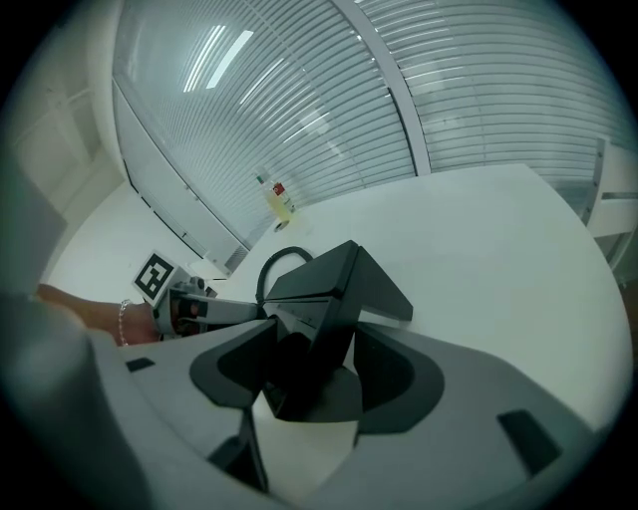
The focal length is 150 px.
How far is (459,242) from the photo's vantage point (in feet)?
0.522

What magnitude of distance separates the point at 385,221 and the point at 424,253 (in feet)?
0.337

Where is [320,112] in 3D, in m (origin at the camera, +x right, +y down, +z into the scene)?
(0.002, -0.362, 0.304)

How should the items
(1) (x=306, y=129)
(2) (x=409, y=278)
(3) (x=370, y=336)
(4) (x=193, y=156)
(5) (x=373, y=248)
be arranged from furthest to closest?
(4) (x=193, y=156) > (1) (x=306, y=129) > (5) (x=373, y=248) > (2) (x=409, y=278) > (3) (x=370, y=336)

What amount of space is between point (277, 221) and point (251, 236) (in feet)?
1.465

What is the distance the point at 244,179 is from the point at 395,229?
626 millimetres

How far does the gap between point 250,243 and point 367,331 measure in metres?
1.046

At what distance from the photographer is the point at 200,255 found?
2252 millimetres

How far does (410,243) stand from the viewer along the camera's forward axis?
20.3cm

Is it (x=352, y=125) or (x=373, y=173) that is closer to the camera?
(x=352, y=125)

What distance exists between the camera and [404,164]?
13.15 inches

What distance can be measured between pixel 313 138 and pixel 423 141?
0.284 m

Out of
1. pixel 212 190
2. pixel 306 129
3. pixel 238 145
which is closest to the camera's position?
pixel 306 129

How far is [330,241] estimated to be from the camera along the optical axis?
307 millimetres

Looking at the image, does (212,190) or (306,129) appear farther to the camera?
(212,190)

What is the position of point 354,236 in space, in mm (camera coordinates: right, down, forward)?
(65, -30, 278)

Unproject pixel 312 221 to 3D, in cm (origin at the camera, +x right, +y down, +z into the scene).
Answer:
(-2.0, -8.6, 41.2)

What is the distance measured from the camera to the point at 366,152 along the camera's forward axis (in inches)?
13.82

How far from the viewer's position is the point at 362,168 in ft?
1.278

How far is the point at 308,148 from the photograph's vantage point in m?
0.396

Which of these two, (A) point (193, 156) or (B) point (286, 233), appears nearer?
(B) point (286, 233)

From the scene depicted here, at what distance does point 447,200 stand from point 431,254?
0.129 metres

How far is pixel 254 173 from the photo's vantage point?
41.8 cm
